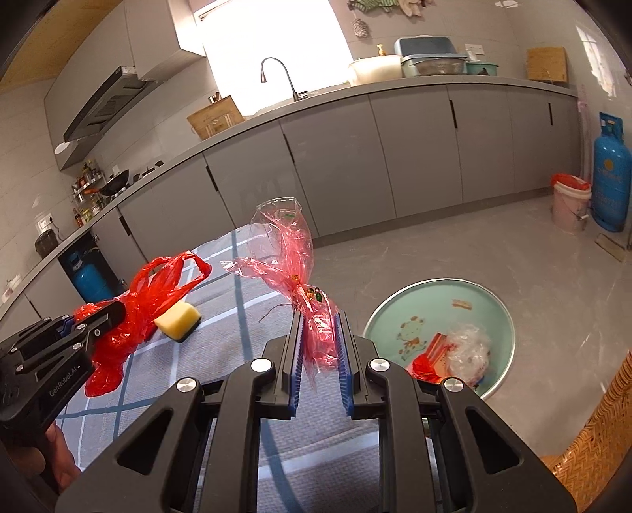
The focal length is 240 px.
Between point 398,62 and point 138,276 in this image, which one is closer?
point 138,276

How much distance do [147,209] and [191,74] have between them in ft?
3.466

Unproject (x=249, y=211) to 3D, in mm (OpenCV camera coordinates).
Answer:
(-355, -252, 1241)

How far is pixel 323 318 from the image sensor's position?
13.0cm

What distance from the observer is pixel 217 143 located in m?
1.033

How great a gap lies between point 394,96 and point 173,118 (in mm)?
1591

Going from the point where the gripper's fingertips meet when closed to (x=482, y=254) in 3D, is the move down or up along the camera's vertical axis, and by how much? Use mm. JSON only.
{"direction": "up", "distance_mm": 57}

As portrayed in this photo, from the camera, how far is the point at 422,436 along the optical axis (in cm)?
4.4

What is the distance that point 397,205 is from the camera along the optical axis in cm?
118.6

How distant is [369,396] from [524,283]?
101.6 cm

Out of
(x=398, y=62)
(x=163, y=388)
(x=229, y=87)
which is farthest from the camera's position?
(x=229, y=87)

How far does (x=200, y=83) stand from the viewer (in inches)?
50.30

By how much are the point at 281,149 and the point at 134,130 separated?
5.085 ft

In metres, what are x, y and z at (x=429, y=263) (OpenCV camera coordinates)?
(0.493, 0.018, 0.988)

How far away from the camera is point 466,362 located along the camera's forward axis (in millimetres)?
297

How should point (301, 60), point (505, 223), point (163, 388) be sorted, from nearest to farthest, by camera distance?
point (163, 388), point (505, 223), point (301, 60)

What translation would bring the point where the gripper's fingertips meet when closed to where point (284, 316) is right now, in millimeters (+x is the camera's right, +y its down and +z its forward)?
(-37, 27, 136)

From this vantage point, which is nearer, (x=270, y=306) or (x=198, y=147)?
(x=270, y=306)

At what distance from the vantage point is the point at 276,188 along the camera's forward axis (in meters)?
1.168

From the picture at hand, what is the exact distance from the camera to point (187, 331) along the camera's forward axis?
28.2 cm

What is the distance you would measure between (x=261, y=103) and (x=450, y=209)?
1.375 meters

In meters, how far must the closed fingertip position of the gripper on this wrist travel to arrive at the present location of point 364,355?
0.047

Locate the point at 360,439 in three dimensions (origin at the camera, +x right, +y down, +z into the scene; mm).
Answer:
(30, 123, 131)

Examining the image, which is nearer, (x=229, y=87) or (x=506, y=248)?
(x=506, y=248)

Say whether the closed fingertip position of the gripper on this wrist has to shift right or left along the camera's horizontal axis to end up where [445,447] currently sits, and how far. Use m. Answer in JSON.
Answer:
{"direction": "right", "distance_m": 0.036}

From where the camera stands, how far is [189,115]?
1409 mm

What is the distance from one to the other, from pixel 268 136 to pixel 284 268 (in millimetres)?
1064
